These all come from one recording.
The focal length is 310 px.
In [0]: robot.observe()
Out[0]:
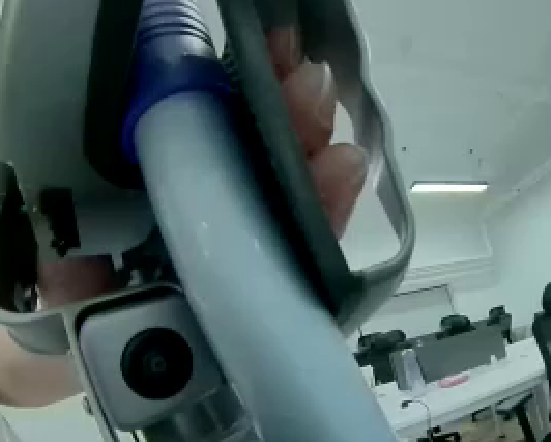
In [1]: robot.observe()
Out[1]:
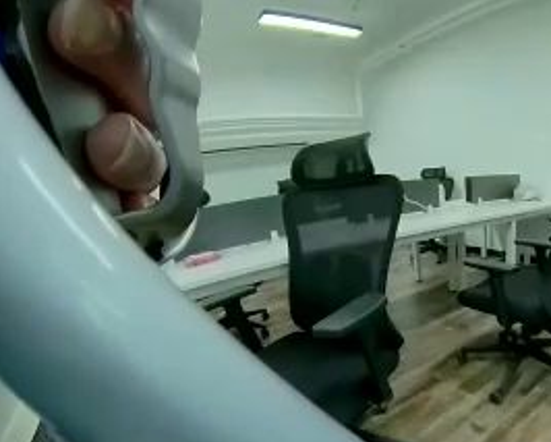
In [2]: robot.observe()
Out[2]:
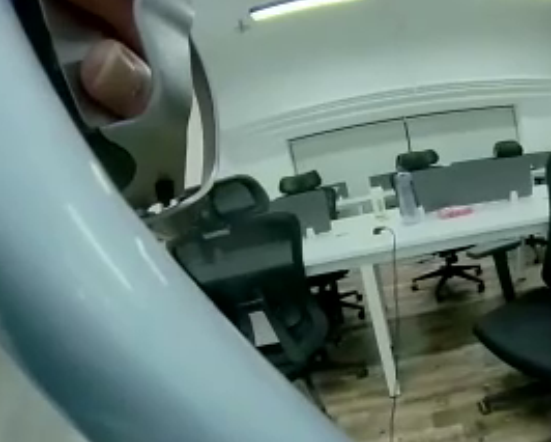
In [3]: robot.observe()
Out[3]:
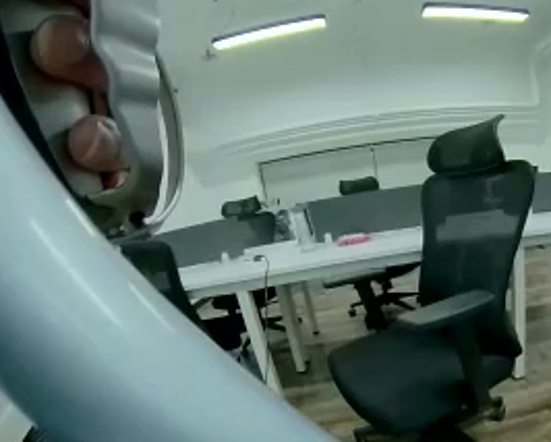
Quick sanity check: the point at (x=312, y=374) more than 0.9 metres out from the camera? yes
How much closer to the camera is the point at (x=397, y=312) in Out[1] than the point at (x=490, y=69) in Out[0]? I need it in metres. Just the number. 0.52
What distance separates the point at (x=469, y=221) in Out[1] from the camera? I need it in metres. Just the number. 1.76
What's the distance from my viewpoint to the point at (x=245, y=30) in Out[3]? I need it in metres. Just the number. 3.75
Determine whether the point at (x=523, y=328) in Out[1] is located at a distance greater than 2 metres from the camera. no
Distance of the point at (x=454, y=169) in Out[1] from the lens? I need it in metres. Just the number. 3.75
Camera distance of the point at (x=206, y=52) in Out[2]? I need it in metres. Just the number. 4.79
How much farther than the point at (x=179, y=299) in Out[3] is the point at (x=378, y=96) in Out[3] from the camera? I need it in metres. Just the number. 3.01
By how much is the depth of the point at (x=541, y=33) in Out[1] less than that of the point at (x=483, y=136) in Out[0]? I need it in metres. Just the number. 1.58
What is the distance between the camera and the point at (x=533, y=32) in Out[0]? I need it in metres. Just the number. 2.51
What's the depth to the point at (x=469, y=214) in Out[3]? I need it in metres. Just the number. 1.00
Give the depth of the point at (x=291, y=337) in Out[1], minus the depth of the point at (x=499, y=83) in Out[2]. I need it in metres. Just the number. -2.54
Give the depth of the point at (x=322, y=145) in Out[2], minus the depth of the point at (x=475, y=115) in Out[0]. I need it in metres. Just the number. 1.70
